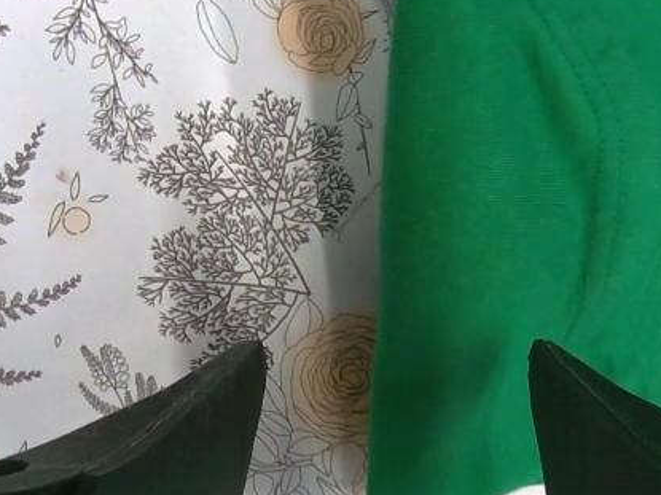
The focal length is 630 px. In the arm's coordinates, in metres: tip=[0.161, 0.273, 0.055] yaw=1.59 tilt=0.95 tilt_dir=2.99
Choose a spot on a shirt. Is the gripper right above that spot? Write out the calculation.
Shirt: pixel (607, 126)
Where the gripper would land: (387, 354)
Gap right in the picture ≈ 0.067 m
Gap up in the picture ≈ 0.065 m
Picture right, in the arm's axes = (cos(yaw), sin(yaw)) = (cos(1.59), sin(1.59)) = (-0.019, 1.000)
Picture up, in the arm's axes = (-sin(yaw), cos(yaw)) = (-1.000, -0.019)
Move = gap right × picture right + gap up × picture up = 0.067 × (-0.019, 1.000) + 0.065 × (-1.000, -0.019) = (-0.066, 0.066) m
New position = tip + move = (0.161, 0.273) + (-0.066, 0.066) = (0.095, 0.339) m
Distance to move = √((-0.066)² + 0.066²) = 0.093 m
Lined up (within 0.02 m)? 0.093 ≥ 0.02, so no
